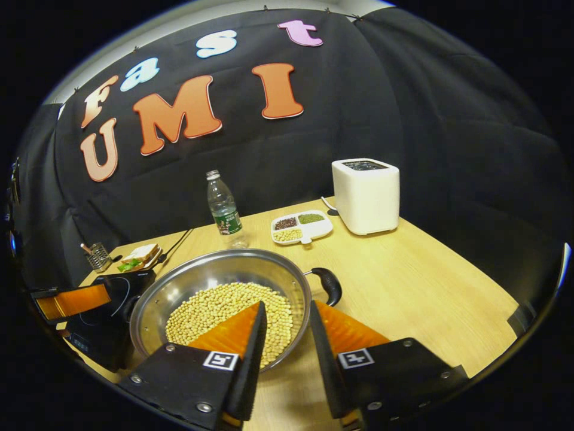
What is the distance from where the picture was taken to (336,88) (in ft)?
2.045

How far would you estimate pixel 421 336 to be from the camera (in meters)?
0.149

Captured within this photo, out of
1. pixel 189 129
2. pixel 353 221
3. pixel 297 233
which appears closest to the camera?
pixel 353 221

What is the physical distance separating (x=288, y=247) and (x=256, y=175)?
0.413 meters

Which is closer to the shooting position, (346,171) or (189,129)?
(346,171)

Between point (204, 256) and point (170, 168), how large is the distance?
1.807ft

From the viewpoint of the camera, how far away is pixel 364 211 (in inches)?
15.29

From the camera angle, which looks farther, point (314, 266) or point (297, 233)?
point (297, 233)

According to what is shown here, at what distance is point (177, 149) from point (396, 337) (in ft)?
2.869

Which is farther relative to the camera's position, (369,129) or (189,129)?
(369,129)

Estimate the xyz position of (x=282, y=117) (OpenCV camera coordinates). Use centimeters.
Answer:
(-1.7, -43.6, 66.0)

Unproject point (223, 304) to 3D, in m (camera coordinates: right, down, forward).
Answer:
(-0.107, 0.169, 0.274)

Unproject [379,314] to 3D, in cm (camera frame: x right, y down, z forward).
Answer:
(13.1, 15.7, 21.2)

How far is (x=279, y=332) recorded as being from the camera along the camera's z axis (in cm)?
21.1

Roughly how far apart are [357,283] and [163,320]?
13.22 inches

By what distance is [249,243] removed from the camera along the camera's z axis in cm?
50.3

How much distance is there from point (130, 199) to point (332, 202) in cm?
88.0

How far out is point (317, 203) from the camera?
68.2cm

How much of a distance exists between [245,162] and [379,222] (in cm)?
54.6

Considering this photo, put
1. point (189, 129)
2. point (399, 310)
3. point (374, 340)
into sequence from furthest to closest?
point (189, 129) → point (399, 310) → point (374, 340)

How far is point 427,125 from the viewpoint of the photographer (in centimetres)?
55.4

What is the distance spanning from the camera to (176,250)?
0.539 metres

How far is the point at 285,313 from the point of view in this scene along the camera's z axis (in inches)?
9.51
